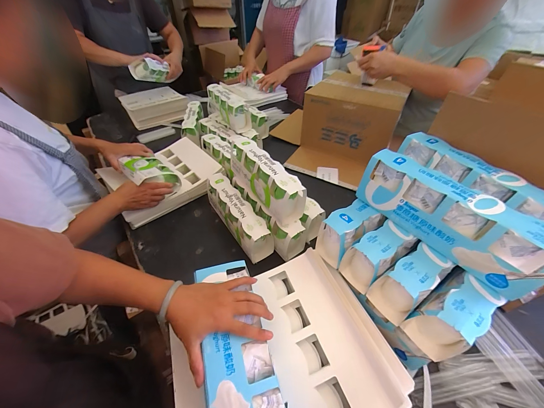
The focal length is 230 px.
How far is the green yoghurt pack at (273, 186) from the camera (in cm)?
60.7
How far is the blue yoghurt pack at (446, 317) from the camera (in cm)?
35.5
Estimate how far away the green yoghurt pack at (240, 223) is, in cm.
64.7
